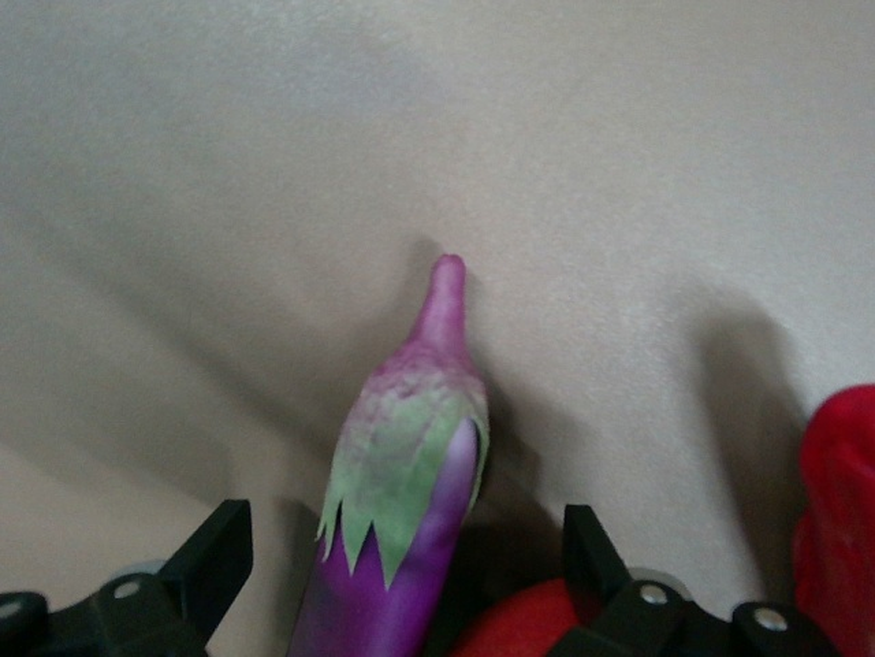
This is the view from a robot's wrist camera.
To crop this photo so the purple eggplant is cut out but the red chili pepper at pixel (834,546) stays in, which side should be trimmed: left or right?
left
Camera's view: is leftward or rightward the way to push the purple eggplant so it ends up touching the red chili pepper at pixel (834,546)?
rightward
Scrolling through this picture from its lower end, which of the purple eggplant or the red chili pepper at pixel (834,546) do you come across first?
the red chili pepper
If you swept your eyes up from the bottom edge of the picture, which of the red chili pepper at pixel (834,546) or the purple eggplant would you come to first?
the red chili pepper
